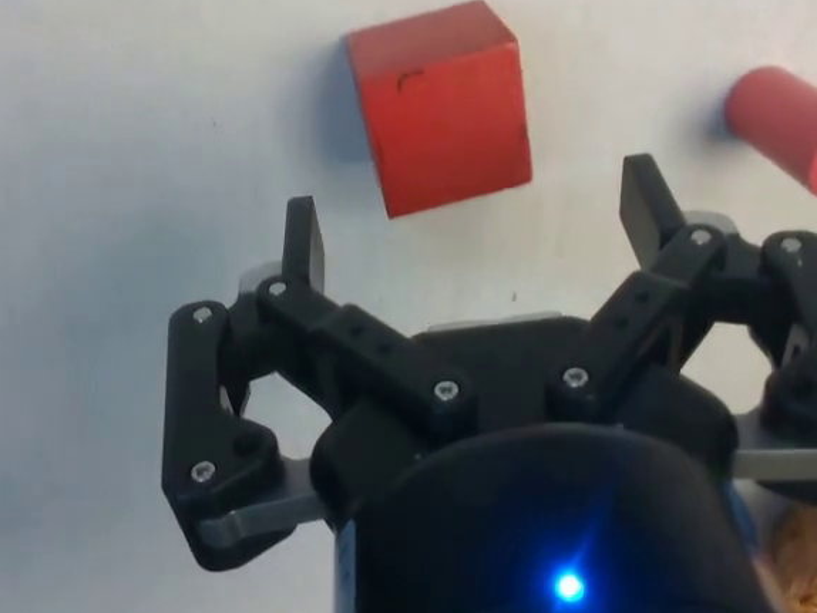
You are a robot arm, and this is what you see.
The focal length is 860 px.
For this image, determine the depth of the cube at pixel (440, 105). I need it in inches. 10.4 in.
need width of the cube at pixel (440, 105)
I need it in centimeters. 4.9 cm.
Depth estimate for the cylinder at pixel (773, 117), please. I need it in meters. 0.306 m.
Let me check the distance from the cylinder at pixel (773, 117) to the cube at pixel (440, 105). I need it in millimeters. 127 mm.
